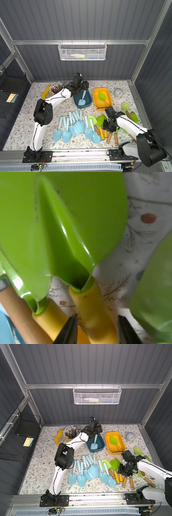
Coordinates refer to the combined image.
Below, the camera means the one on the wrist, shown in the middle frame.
> Can you tell me whether the point at 3,235 or the point at 12,302 is closer to the camera?
Pretty sure it's the point at 3,235.
> Can you tell me whether the point at 135,208 or the point at 78,342 is closer to the camera?
I'd say the point at 135,208.
> I'd like the distance from the camera to the point at 131,339. Roughly is fine.
Roughly 7 cm.
> What's the distance from my viewpoint to the point at 127,263? Roughly is fine.
Maybe 8 cm.
> What distance is the point at 129,199 from the camera at? Roughly is fine.
It's 7 cm away.
> How far does the point at 135,208 sit from the point at 78,342? Roughly is fine.
Around 10 cm, point to point.
